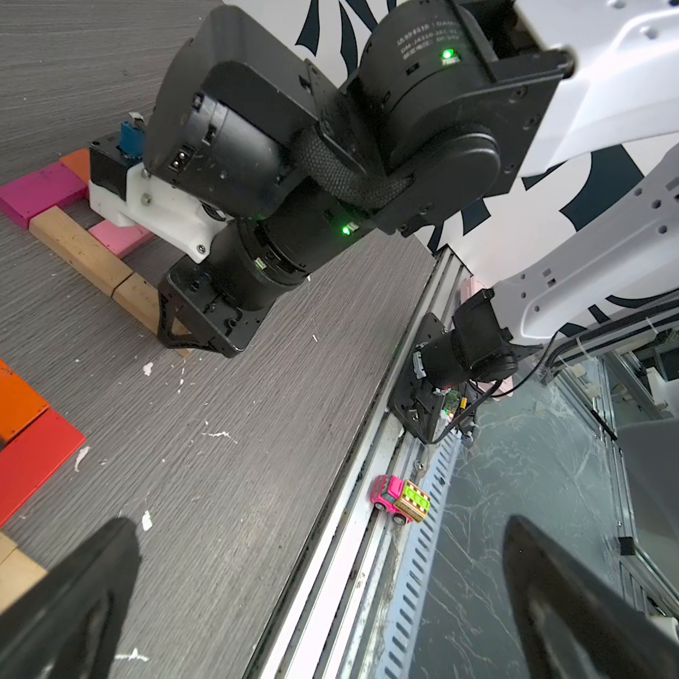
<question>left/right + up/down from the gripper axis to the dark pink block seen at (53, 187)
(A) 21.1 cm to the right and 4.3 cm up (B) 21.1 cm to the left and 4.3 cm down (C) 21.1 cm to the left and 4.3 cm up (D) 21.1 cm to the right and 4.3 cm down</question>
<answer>(C)</answer>
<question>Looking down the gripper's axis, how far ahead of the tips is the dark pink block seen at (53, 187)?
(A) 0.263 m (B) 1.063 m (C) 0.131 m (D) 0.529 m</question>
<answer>(A)</answer>
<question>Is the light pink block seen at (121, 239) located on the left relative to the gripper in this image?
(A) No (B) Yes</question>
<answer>(B)</answer>
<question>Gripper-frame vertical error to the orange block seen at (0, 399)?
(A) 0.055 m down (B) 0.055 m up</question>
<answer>(A)</answer>
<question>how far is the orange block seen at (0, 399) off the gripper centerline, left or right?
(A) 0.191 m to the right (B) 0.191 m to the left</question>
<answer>(B)</answer>
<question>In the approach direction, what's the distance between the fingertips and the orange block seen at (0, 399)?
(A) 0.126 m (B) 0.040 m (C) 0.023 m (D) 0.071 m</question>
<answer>(A)</answer>
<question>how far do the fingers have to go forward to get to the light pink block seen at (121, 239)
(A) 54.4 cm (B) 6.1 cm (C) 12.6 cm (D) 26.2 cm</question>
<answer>(D)</answer>
